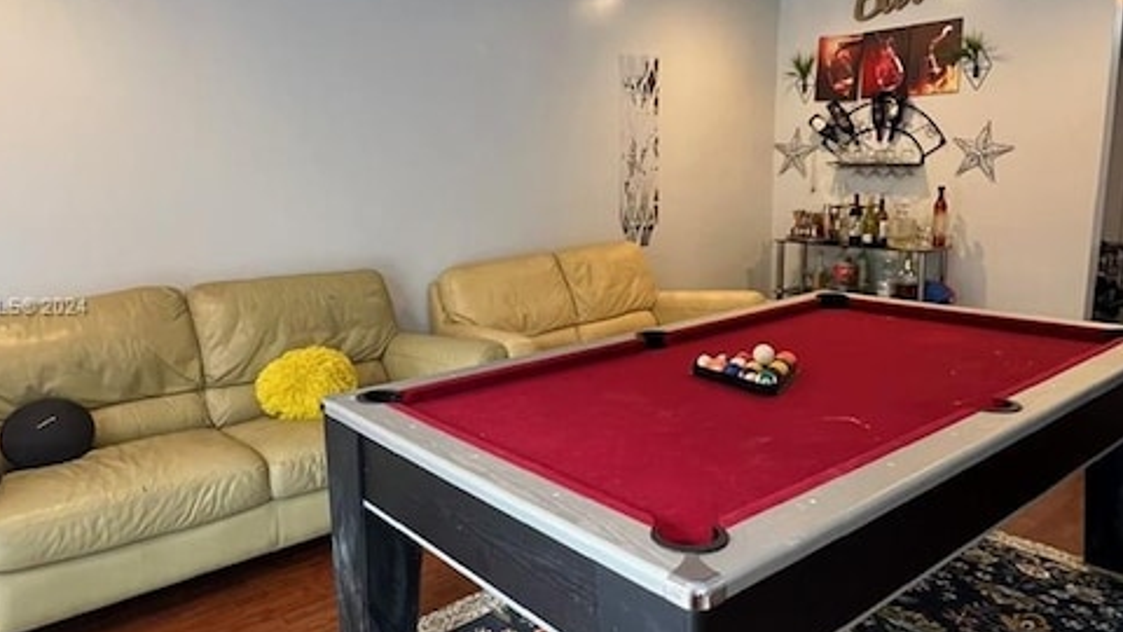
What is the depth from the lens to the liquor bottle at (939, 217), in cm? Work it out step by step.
Edge pixels: (942, 184), (938, 249)
Actual size across the view ≈ 36.7 cm
Apparent size = √((942 - 938)² + (249 - 184)²) = 65 px
Focal length ≈ 830 px
Distance from the camera = focal length · actual size / apparent size = 830 · 36.7 / 65 = 468.6 cm
